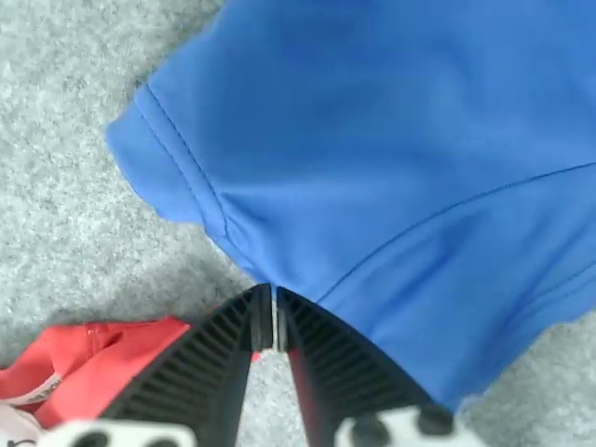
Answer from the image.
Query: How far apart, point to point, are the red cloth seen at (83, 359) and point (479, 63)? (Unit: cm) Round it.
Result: 21 centimetres
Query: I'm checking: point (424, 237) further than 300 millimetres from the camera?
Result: No
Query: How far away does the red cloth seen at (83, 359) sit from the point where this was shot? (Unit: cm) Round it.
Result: 19 centimetres
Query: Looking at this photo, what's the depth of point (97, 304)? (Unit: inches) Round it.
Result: 8 inches
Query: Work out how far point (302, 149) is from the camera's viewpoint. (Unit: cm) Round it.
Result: 17 centimetres
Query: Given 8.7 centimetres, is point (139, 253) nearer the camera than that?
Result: No
